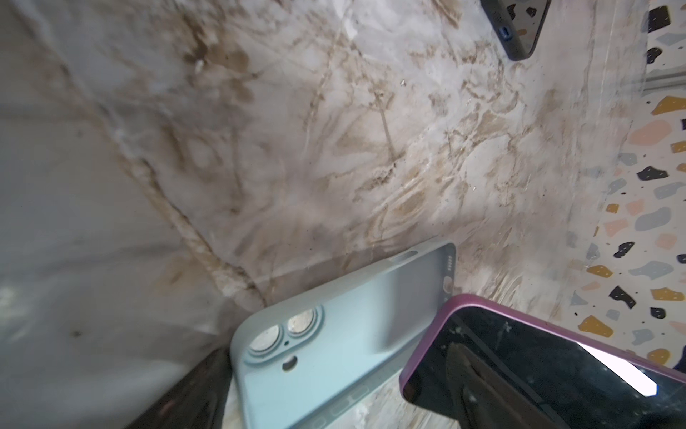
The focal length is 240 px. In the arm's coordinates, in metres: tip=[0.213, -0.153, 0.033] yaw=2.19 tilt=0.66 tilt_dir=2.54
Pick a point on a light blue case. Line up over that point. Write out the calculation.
Light blue case: at (303, 380)
Where the gripper would land: (303, 329)
Offset right in the image ~ 0.000 m
Offset up in the image ~ -0.028 m
Image right, in the arm's axes = (cos(yaw), sin(yaw)) = (cos(2.19), sin(2.19)) = (-0.580, 0.814)
Image up, in the arm's axes = (-sin(yaw), cos(yaw)) = (-0.814, -0.580)
Move = offset right * image right + offset up * image up = 0.000 * (-0.580, 0.814) + (-0.028) * (-0.814, -0.580) = (0.023, 0.016) m
Goal = tip + move = (0.213, -0.153) + (0.023, 0.016) = (0.236, -0.137) m
Distance to move = sqrt(0.023**2 + 0.016**2) = 0.028 m
Lined up before the move (within 0.02 m)? 0.028 >= 0.02, so no
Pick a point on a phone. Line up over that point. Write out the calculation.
Phone: at (515, 20)
Where the gripper would land: (303, 329)
Offset right in the image ~ 0.154 m
Offset up in the image ~ 0.154 m
Image right, in the arm's axes = (cos(yaw), sin(yaw)) = (cos(2.19), sin(2.19)) = (-0.580, 0.814)
Image up, in the arm's axes = (-sin(yaw), cos(yaw)) = (-0.814, -0.580)
Move = offset right * image right + offset up * image up = 0.154 * (-0.580, 0.814) + 0.154 * (-0.814, -0.580) = (-0.215, 0.036) m
Goal = tip + move = (0.213, -0.153) + (-0.215, 0.036) = (-0.002, -0.117) m
Distance to move = sqrt((-0.215)**2 + 0.036**2) = 0.218 m
Lined up before the move (within 0.02 m)? 0.218 >= 0.02, so no
